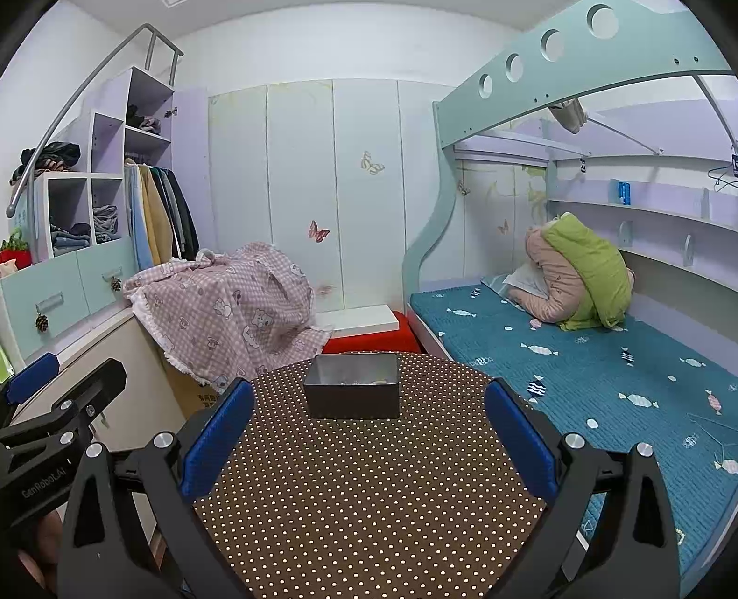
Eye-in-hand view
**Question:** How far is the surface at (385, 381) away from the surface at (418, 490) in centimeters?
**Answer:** 16 centimetres.

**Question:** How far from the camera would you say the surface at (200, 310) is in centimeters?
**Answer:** 90 centimetres.

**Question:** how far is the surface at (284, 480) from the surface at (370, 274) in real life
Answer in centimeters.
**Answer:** 150 centimetres.

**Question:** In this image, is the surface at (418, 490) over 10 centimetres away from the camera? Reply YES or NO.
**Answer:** YES.

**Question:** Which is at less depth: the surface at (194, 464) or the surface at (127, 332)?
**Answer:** The surface at (194, 464).

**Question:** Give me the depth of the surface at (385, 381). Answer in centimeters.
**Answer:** 40 centimetres.

